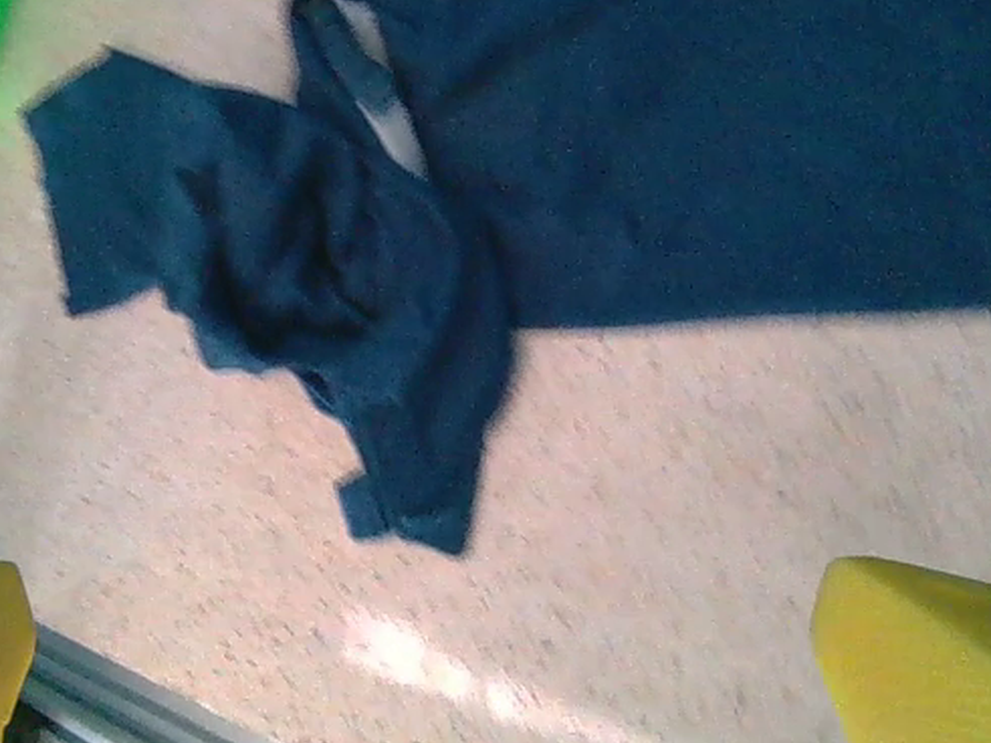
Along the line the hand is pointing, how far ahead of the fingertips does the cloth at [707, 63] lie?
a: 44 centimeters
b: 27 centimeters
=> b
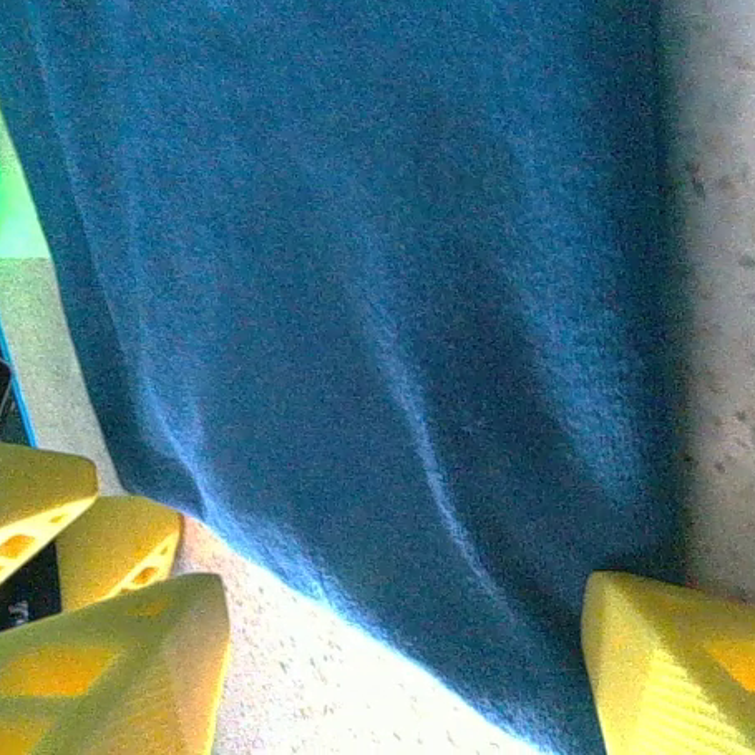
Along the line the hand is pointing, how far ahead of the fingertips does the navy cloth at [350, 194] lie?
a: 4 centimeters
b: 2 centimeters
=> a
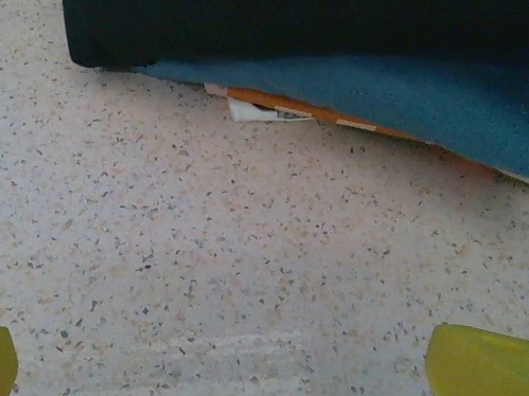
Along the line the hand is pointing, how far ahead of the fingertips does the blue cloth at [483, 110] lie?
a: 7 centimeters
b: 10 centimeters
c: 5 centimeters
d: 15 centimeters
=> b
